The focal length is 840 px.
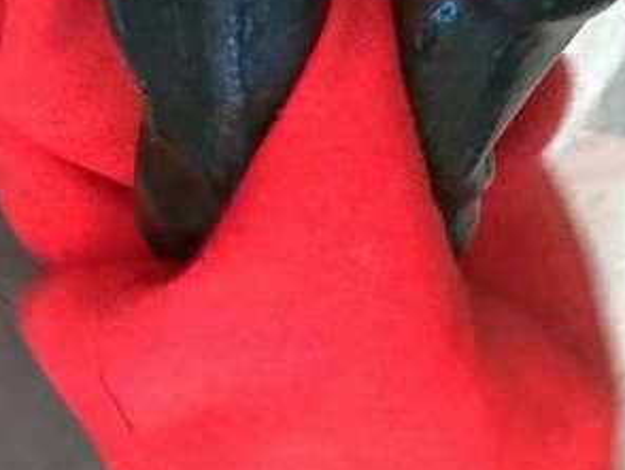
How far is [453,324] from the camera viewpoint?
0.072 m

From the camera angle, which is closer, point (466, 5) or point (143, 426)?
point (466, 5)

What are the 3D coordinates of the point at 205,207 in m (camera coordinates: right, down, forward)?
(-0.009, -0.002, 0.067)

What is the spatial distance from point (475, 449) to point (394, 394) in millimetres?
15

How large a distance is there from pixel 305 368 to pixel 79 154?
33mm

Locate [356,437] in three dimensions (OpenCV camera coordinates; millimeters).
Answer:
(4, 19, 78)

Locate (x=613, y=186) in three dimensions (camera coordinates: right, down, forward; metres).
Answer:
(0.314, -0.049, 0.898)

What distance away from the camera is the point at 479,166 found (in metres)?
0.069

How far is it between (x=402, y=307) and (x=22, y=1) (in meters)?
0.044

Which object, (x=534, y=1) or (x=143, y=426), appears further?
(x=143, y=426)

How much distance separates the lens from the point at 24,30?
78 mm

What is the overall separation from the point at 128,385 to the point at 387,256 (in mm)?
34

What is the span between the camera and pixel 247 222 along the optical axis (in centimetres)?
6.6

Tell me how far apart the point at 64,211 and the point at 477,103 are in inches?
2.06

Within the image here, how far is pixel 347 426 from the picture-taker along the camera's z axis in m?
0.077

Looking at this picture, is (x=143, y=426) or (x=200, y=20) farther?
(x=143, y=426)

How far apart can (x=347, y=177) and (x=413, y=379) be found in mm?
22

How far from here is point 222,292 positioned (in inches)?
2.76

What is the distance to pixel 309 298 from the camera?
2.65 inches

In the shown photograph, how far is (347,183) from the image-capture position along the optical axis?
2.42 inches

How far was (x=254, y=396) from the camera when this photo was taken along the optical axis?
76 millimetres
